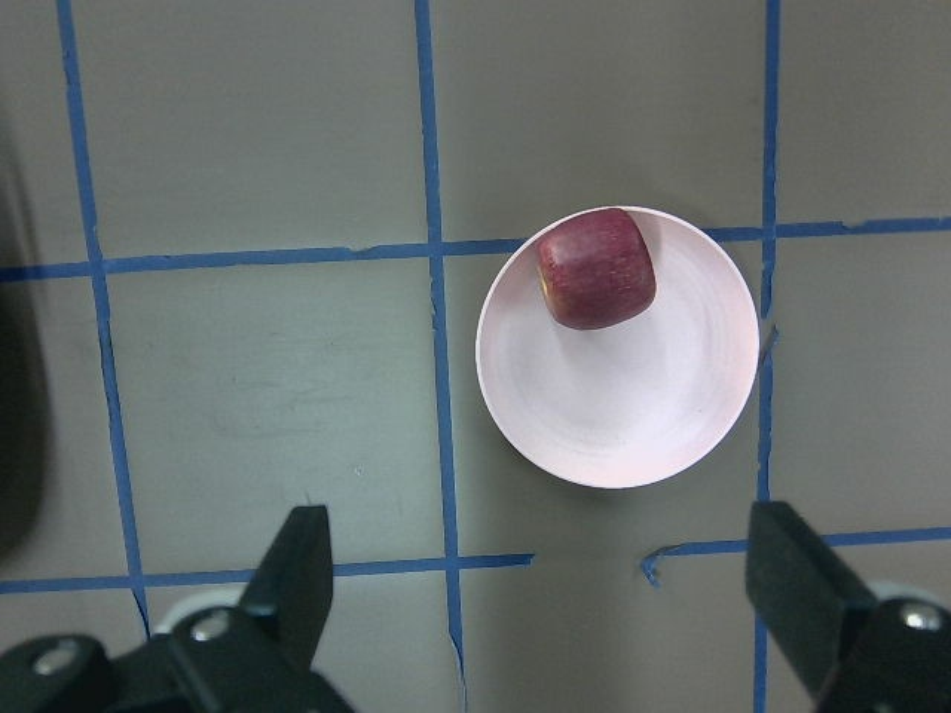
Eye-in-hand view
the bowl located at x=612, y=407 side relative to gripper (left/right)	right
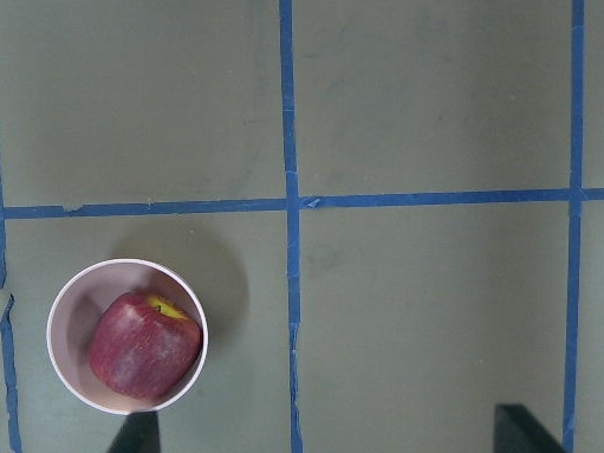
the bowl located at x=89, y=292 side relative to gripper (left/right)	left
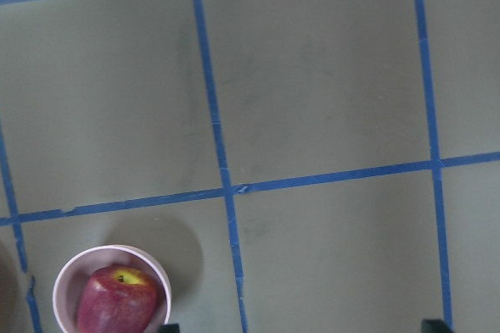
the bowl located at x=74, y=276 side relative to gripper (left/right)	left
